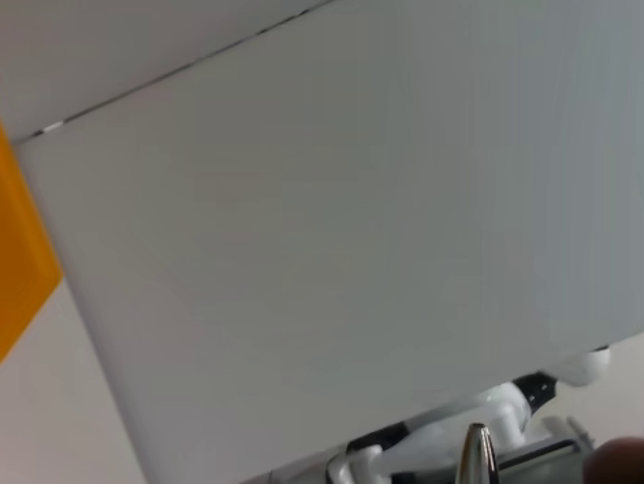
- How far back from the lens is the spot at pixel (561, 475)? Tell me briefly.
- Approximately 1.93 m.
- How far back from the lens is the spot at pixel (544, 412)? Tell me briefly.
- Approximately 2.20 m.
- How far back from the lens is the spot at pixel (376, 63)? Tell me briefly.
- Approximately 0.79 m.
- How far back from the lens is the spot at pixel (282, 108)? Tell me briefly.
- Approximately 0.80 m.
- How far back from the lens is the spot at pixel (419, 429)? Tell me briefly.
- Approximately 1.87 m.
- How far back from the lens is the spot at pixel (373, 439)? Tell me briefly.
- Approximately 1.93 m.
